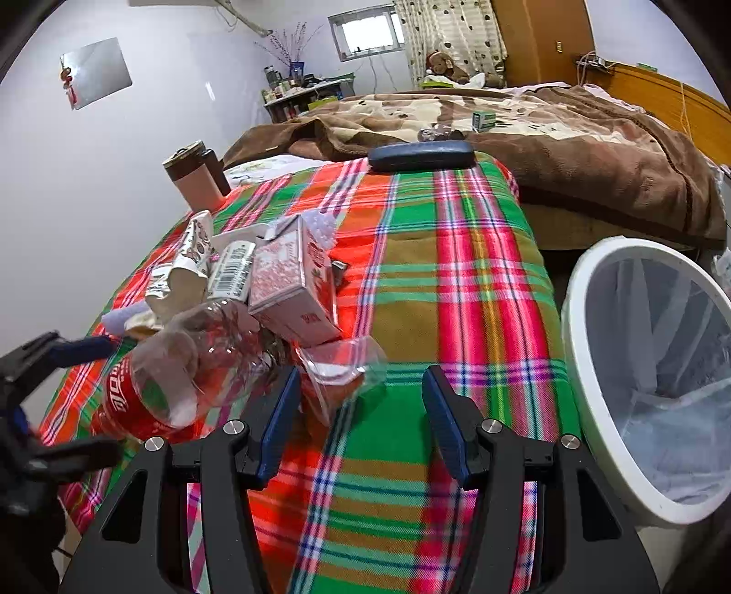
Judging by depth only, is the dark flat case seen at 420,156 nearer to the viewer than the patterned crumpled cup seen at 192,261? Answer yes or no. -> no
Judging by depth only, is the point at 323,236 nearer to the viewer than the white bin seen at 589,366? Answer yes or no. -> no
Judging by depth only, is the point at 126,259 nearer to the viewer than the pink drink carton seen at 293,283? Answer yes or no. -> no
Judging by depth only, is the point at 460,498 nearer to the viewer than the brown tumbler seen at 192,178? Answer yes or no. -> yes
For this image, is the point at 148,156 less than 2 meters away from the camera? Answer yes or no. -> yes
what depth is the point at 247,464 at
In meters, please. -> 0.064 meters
